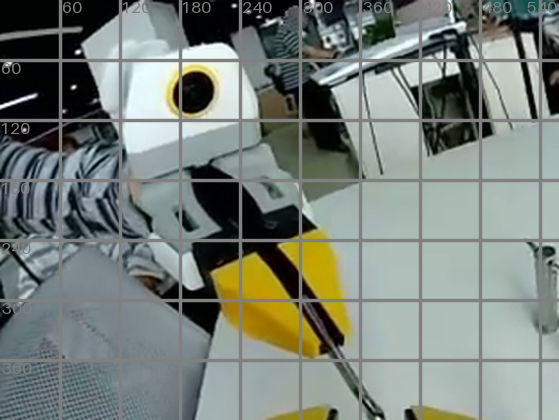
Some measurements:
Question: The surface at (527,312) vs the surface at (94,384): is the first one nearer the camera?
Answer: yes

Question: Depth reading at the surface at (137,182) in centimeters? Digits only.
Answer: 20.0

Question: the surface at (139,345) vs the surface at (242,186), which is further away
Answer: surface at (139,345)

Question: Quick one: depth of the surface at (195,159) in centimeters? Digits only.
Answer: 20.4

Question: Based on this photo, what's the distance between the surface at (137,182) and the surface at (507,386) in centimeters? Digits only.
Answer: 24.1

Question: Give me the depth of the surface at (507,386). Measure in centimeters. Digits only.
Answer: 17.7

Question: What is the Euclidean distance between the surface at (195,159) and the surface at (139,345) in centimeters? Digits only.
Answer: 20.1

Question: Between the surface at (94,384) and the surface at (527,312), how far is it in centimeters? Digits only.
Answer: 33.2

